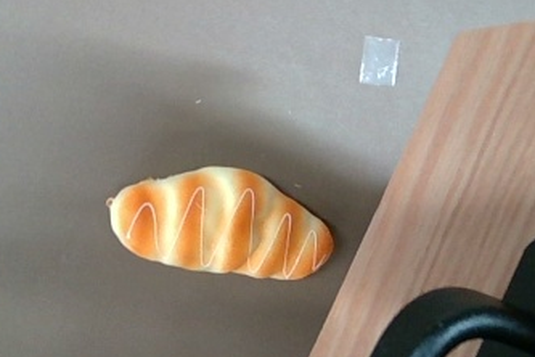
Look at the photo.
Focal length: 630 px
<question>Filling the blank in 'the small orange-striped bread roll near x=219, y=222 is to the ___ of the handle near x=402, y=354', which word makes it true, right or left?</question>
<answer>left</answer>
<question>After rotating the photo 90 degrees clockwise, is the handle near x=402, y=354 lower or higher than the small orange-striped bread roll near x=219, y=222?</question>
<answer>lower</answer>
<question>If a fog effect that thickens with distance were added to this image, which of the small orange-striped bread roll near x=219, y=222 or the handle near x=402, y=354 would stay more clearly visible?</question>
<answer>the handle</answer>
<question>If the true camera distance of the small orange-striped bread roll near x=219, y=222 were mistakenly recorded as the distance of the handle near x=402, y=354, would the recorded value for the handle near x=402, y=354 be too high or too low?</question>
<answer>too high</answer>
